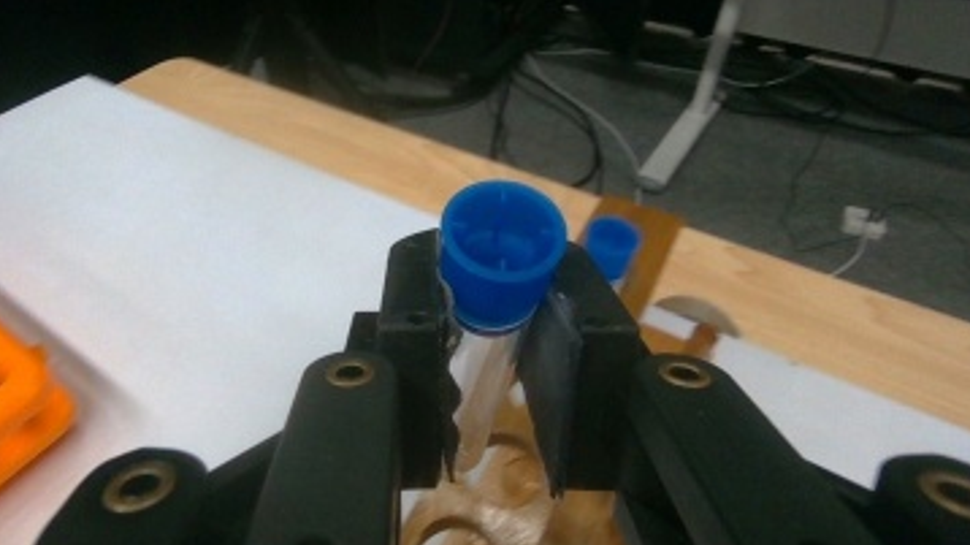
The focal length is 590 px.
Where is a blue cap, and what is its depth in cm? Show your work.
Location: (610, 234)
Endpoints: (585, 234), (631, 257)
Size in pixels = sqrt((631 - 585)^2 + (257 - 234)^2) = 51 px
Real size: about 1.5 cm
Depth = focal length * real size / size in pixels = 590 * 1.5 / 51 = 17.4 cm
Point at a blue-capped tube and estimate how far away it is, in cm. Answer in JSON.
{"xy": [502, 223], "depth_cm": 7.5}
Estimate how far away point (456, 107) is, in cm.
170.2
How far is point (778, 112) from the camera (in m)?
1.611
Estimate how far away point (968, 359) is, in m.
0.314
